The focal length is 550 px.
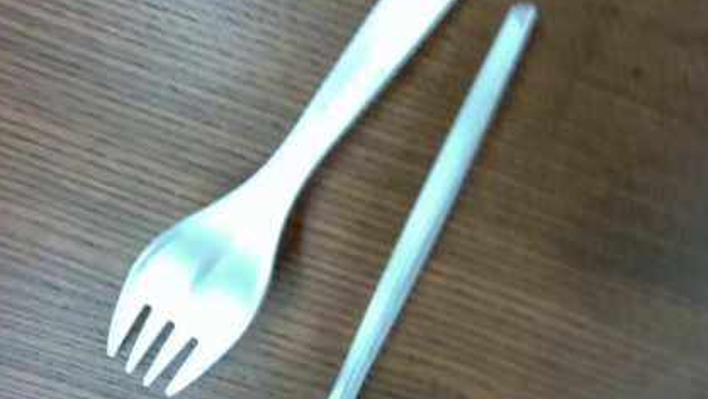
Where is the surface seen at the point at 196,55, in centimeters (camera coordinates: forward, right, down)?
(12.5, -3.5, -3.2)

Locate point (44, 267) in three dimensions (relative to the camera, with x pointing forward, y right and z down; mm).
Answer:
(141, -79, 17)

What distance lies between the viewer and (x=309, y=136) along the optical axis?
0.12 m

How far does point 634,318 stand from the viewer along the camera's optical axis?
12.8cm

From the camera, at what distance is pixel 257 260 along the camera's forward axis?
12.3cm

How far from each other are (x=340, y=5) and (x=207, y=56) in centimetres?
3.1

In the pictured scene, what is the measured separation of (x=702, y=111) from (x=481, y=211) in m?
0.05

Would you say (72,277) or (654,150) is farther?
(72,277)

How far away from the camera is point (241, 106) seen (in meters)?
0.13

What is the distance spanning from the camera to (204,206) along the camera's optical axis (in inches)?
5.22

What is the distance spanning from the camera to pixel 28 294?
5.64 inches

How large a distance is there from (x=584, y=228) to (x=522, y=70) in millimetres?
38

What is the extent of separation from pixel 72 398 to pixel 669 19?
0.17 m

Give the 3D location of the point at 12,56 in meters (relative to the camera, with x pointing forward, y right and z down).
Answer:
(0.130, -0.078, -0.033)

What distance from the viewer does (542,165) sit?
12.3 cm

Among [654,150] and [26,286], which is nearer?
[654,150]

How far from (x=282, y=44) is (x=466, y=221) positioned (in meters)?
0.06

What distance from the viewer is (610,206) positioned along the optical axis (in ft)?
0.40

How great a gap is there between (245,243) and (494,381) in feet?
0.23

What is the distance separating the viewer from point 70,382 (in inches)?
5.83

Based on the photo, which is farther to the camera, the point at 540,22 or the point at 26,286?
the point at 26,286
